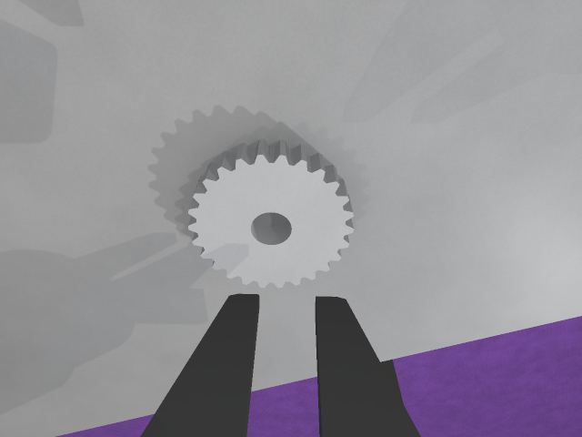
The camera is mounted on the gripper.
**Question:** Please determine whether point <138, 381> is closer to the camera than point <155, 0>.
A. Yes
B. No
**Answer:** B

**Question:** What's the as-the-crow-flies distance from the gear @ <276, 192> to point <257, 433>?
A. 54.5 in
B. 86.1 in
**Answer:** B

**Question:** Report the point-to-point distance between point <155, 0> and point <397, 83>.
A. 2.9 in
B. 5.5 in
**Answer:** A

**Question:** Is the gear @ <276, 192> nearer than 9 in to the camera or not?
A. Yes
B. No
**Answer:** A

